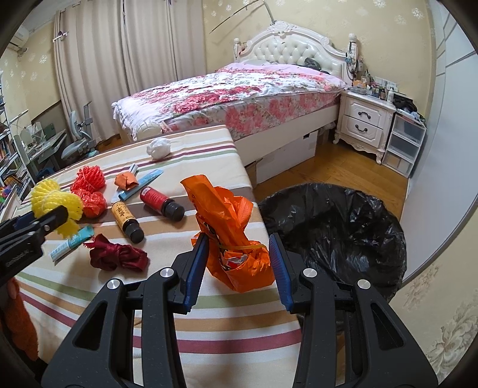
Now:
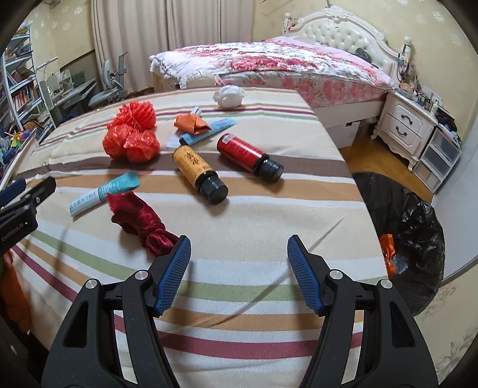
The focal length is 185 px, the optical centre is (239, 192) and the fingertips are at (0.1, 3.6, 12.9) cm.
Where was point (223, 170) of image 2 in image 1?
[145, 216]
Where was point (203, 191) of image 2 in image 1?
[127, 235]
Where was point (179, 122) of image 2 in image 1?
[117, 181]
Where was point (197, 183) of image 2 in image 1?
[124, 229]
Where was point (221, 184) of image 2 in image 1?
[137, 228]
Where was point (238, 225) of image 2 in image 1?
[150, 257]
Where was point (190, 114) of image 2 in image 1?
[123, 174]
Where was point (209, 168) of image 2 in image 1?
[131, 217]
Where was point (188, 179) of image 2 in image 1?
[120, 227]
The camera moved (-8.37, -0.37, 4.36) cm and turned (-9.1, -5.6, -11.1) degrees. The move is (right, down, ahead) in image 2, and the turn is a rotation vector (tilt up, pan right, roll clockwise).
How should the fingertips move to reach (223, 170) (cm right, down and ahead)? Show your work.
In image 1: (145, 216)
Lens distortion: too large to triangulate
Depth ≈ 18.1 cm
Right of the camera = (x − centre x) × depth ÷ focal length = (223 − 239) × 18.1 ÷ 185 = -1.6 cm
Down from the camera = (y − centre y) × depth ÷ focal length = (170 − 192) × 18.1 ÷ 185 = -2.2 cm
Offset = (right, down, depth) − fingertips = (-1.6, -2.2, 18.1) − (0.1, 3.6, 12.9) = (-1.7, -5.8, 5.2) cm
Between the fingers? no
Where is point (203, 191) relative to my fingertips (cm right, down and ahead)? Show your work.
In image 1: (127, 235)
Lens distortion: too large to triangulate
Depth ≈ 14.9 cm
Right of the camera = (x − centre x) × depth ÷ focal length = (203 − 239) × 14.9 ÷ 185 = -2.9 cm
Down from the camera = (y − centre y) × depth ÷ focal length = (191 − 192) × 14.9 ÷ 185 = -0.1 cm
Offset = (right, down, depth) − fingertips = (-2.9, -0.1, 14.9) − (0.1, 3.6, 12.9) = (-3.0, -3.7, 2.0) cm
Between the fingers? no
